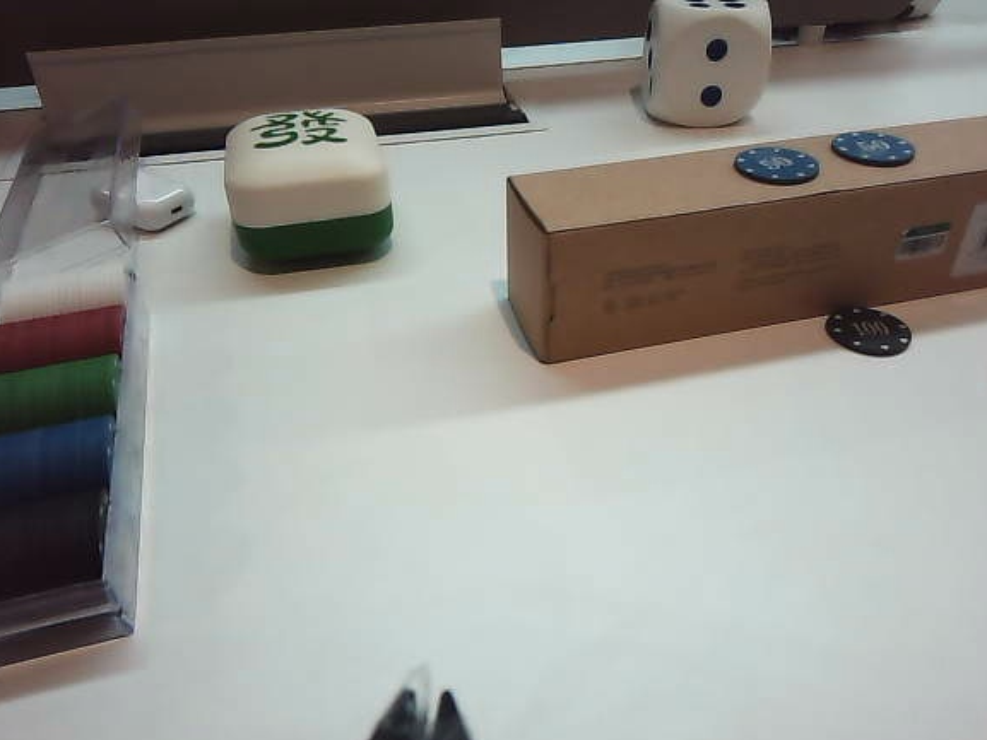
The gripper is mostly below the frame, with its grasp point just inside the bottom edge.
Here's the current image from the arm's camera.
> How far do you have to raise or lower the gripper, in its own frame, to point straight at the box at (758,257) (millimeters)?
down: 33
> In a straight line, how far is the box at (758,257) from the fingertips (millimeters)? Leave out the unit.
316
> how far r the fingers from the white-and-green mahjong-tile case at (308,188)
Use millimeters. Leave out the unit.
361
